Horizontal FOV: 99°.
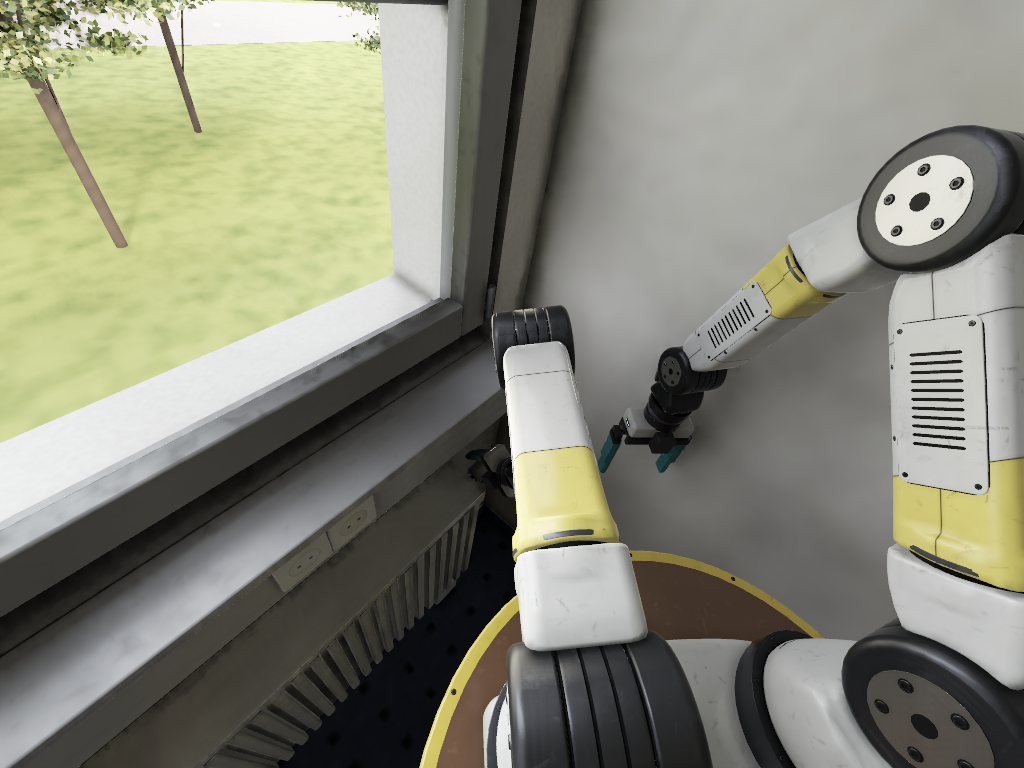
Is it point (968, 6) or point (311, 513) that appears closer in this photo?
point (968, 6)

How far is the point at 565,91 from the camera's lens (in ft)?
2.152

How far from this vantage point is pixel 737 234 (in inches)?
23.74

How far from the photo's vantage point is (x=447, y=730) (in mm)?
449

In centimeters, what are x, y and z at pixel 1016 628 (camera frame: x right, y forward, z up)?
(34.0, 29.5, -16.5)

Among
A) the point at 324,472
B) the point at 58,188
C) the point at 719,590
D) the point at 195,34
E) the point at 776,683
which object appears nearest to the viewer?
the point at 776,683

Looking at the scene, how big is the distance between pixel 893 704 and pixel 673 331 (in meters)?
0.523

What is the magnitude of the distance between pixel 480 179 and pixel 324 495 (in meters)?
0.504

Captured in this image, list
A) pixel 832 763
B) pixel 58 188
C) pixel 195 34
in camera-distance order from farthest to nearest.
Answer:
pixel 195 34
pixel 58 188
pixel 832 763

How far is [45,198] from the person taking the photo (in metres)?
8.068

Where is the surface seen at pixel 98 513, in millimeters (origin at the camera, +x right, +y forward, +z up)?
(-431, 455, -135)

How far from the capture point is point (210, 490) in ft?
1.977

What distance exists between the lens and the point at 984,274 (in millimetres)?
303

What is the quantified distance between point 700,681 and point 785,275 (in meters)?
0.442

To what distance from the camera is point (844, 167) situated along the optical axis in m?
0.498

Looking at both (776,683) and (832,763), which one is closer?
(832,763)

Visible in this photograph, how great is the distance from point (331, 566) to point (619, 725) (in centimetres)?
68.9

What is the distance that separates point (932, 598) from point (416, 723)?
1.238m

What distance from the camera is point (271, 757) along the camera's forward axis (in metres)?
0.890

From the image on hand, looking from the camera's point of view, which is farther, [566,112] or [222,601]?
[566,112]

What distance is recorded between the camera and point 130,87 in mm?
12374

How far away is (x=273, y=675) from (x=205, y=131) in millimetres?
14484

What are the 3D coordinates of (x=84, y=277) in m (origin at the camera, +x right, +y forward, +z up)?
(-6.627, 6.773, 1.651)
